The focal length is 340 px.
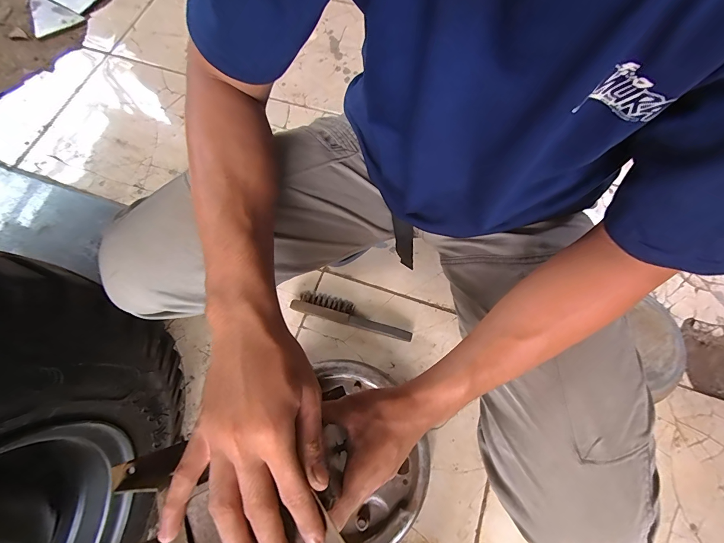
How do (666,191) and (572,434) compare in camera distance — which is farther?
(572,434)

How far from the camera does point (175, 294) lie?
32.0cm

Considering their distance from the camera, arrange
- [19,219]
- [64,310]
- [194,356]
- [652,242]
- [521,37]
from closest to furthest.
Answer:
1. [521,37]
2. [652,242]
3. [64,310]
4. [194,356]
5. [19,219]

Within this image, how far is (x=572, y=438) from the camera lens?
299 mm

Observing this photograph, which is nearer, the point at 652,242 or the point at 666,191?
the point at 666,191

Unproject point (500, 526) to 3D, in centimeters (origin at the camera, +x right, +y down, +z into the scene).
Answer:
(22.5, 41.4, 54.8)

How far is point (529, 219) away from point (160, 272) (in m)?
0.369

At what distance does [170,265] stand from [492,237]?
335mm

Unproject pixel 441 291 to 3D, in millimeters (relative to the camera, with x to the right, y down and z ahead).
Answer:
(161, 40, 685)

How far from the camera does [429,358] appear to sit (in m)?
0.641

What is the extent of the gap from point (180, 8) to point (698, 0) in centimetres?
139.8

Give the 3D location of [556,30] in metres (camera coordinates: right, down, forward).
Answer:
(0.112, -0.139, 0.195)

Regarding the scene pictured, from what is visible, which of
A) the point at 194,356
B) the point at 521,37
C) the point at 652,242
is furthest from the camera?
the point at 194,356

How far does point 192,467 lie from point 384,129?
32.1cm

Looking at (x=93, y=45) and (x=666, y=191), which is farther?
(x=93, y=45)

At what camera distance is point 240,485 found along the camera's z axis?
0.683ft

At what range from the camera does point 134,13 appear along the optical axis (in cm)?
99.2

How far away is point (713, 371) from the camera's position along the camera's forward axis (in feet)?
2.075

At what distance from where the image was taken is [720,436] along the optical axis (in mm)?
589

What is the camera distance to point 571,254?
0.305 metres

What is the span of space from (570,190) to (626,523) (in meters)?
0.301

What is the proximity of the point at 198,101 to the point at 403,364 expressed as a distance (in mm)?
525

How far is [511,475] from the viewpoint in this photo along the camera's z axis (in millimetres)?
332
